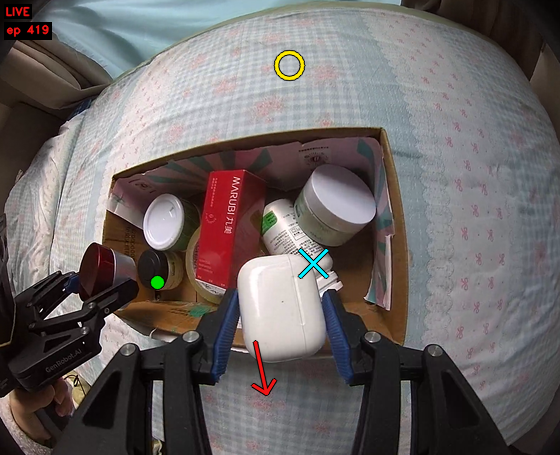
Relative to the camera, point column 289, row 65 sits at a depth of 294 millimeters.
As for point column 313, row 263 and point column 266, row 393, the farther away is point column 266, row 393.
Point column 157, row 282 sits 236 millimeters from the camera.
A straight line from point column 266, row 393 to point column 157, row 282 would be 199 millimeters long.
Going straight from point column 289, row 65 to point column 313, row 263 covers 323 millimeters.
